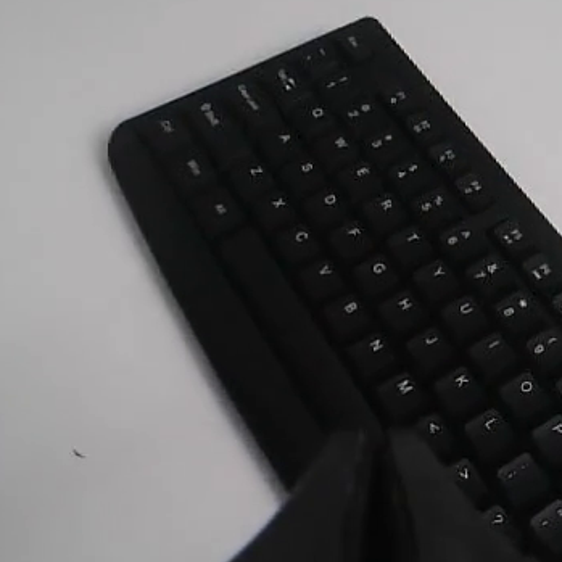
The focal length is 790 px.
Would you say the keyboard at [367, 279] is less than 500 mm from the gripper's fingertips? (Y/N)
Y

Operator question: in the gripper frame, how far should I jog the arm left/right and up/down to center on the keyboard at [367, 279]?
right 2 mm, then down 25 mm

